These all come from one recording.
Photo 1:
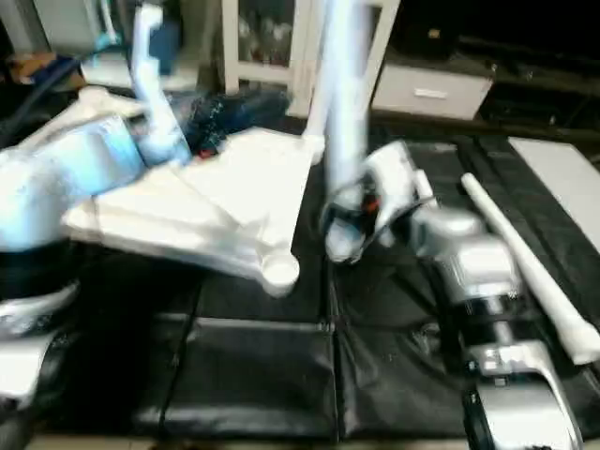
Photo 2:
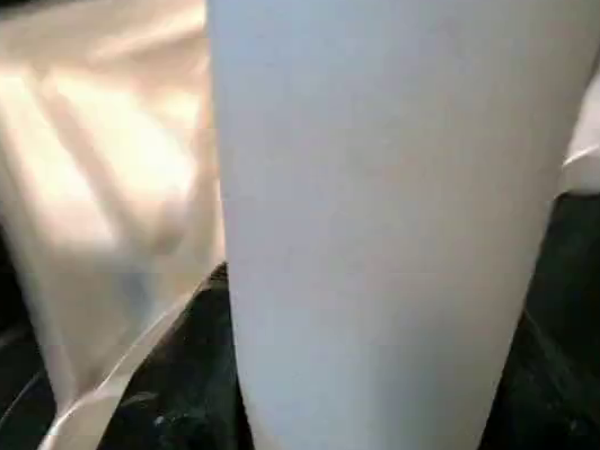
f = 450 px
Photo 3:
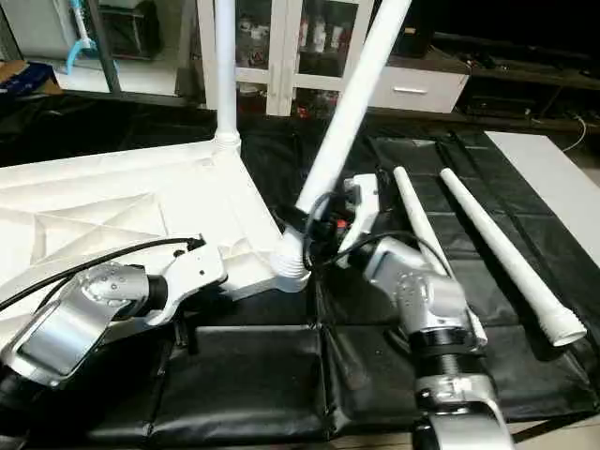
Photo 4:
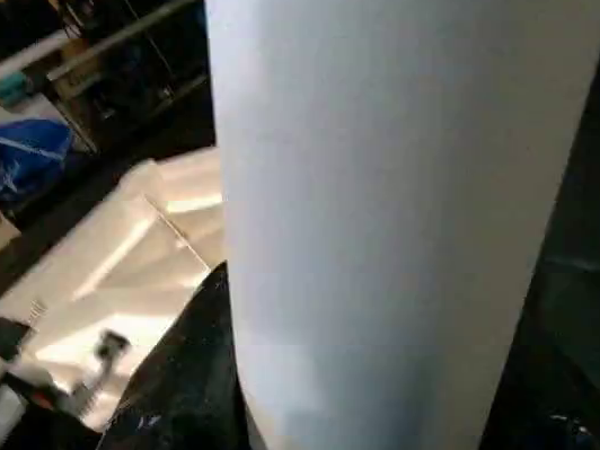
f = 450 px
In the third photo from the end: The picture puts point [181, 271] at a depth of 22.4 centimetres.
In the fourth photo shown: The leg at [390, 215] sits 4.6 centimetres from the camera.
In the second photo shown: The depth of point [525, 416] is 6.1 centimetres.
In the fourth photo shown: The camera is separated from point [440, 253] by 4.8 centimetres.
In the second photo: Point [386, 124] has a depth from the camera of 4.4 centimetres.
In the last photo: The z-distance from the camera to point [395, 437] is 6.0 centimetres.
